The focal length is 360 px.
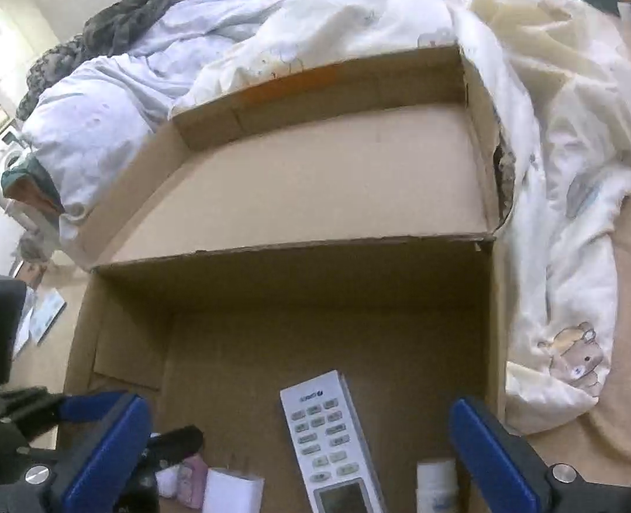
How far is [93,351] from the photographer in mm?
241

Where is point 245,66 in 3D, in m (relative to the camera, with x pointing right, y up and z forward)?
(-0.072, 0.205, 0.343)

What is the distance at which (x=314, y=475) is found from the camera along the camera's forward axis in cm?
20.1

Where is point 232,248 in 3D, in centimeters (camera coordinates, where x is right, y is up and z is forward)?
(-4.5, 0.5, 19.5)

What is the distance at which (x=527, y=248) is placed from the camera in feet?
0.76

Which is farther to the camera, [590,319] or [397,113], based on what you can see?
[397,113]

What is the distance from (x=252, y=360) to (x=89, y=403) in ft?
0.44

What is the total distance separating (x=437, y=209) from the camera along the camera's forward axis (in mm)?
165

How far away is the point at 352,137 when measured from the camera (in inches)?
10.13

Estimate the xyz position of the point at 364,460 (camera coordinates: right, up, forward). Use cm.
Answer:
(3.1, -12.5, 19.6)

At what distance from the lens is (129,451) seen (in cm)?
8.0

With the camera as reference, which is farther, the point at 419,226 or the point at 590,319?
the point at 590,319

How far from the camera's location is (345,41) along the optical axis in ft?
1.01

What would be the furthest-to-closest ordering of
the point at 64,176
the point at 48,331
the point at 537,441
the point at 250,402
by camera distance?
the point at 48,331 > the point at 64,176 > the point at 250,402 > the point at 537,441

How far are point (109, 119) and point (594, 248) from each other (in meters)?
0.64

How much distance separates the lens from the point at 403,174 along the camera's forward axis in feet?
0.65

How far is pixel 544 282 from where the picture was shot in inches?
9.08

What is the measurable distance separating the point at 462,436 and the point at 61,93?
2.273ft

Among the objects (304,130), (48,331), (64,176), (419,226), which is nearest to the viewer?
(419,226)

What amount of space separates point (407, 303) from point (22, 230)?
2.94 meters

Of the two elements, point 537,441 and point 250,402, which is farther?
point 250,402

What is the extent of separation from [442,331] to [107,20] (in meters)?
1.01

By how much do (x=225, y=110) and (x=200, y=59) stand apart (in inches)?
18.73
